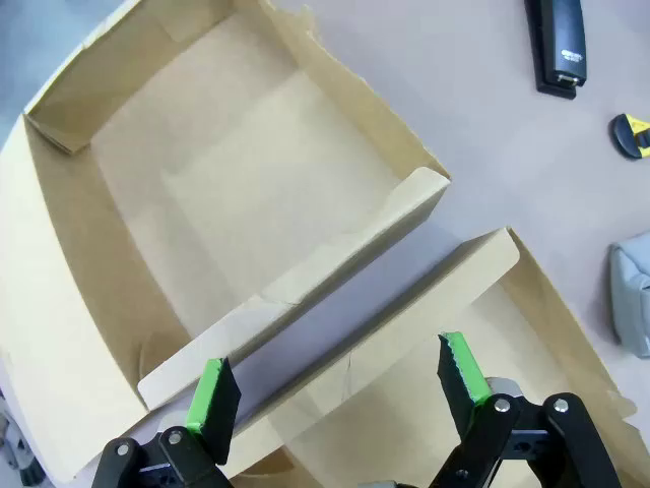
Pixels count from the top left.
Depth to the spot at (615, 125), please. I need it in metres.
0.212 metres
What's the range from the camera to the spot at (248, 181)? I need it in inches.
10.1 inches
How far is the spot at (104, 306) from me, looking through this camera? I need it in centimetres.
18.8 centimetres
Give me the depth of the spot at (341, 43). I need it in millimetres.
255 millimetres
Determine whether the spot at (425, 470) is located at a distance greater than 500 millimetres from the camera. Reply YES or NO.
NO
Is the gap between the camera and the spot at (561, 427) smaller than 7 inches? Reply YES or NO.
YES
